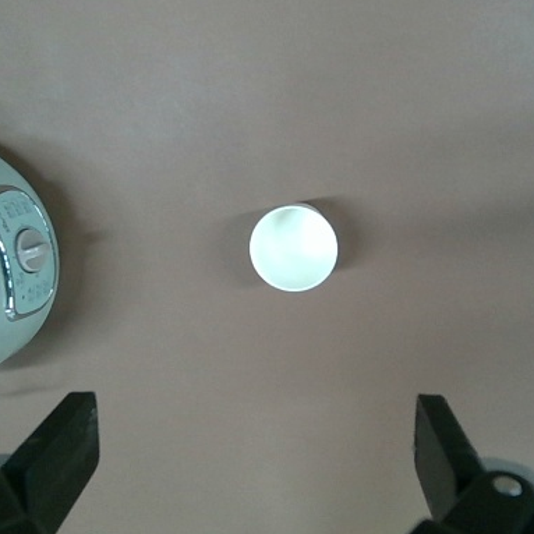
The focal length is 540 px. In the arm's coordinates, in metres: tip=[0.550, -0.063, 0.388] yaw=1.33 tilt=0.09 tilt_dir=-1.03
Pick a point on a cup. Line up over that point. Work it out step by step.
Cup: at (293, 244)
Going straight down, the gripper lands at: (304, 225)
Error right in the image ≈ -0.011 m
Error up in the image ≈ -0.020 m
Image right, in the arm's axes = (cos(yaw), sin(yaw)) = (cos(1.33), sin(1.33)) = (0.238, 0.971)
Image up, in the arm's axes = (-sin(yaw), cos(yaw)) = (-0.971, 0.238)
Move = error right * image right + error up * image up = -0.011 * (0.238, 0.971) + (-0.020) * (-0.971, 0.238) = (0.017, -0.015) m
Target = tip + move = (0.550, -0.063) + (0.017, -0.015) = (0.567, -0.078) m
Distance to move = sqrt(0.017^2 + (-0.015)^2) = 0.023 m
Lined up before moving (within 0.02 m)? 0.023 >= 0.02, so no
